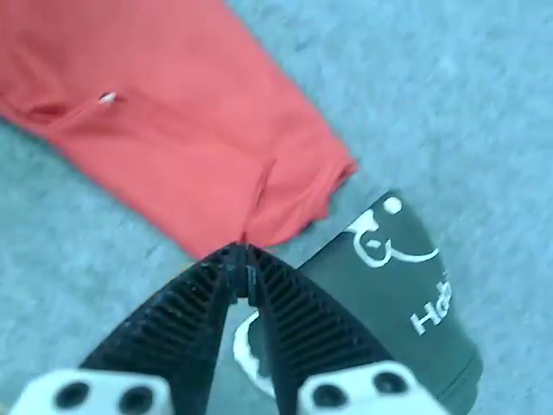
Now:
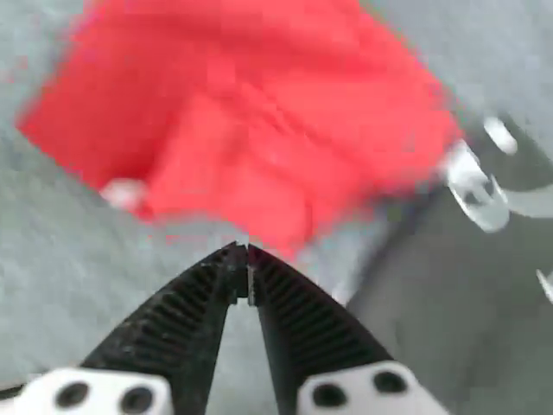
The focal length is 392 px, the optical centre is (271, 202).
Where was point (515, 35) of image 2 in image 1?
[412, 139]
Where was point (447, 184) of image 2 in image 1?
[351, 242]
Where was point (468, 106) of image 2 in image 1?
[373, 185]
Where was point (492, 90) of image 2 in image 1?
[392, 176]
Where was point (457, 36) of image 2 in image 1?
[371, 132]
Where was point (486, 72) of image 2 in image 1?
[388, 162]
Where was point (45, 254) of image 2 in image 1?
out of view
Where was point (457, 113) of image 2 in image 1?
[365, 189]
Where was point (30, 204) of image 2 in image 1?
out of view
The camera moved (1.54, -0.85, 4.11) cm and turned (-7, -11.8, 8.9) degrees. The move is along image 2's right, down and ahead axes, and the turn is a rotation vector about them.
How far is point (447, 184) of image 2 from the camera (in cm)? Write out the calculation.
Match in image 1: (351, 242)
Lens distortion: small
Without the rotation = (351, 242) rotated by (7, 11.8, -8.9) degrees = (441, 175)
Parallax in y = 175 − 184 = -9 px, too small to triangulate
Estimated depth ≈ 22.1 cm
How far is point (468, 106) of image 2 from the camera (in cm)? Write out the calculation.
Match in image 1: (373, 185)
Lens distortion: small
Without the rotation = (373, 185) rotated by (7, 11.8, -8.9) degrees = (459, 109)
Parallax in x = 459 − 468 = -9 px, too small to triangulate
Estimated depth ≈ 23.0 cm
